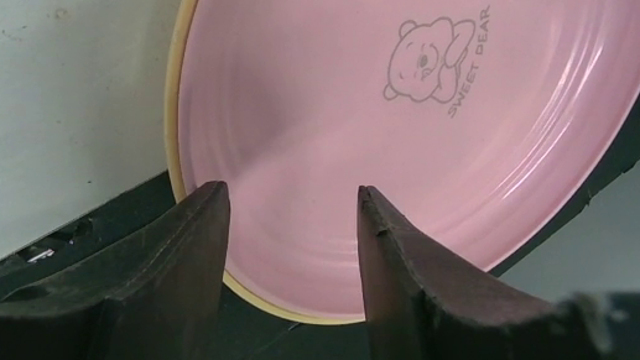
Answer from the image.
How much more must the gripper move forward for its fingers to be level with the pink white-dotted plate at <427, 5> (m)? 0.071 m.
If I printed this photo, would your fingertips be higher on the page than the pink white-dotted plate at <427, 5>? No.
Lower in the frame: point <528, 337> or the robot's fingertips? Point <528, 337>.
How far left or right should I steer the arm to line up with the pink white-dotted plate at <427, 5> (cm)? Right by 4.5 cm.
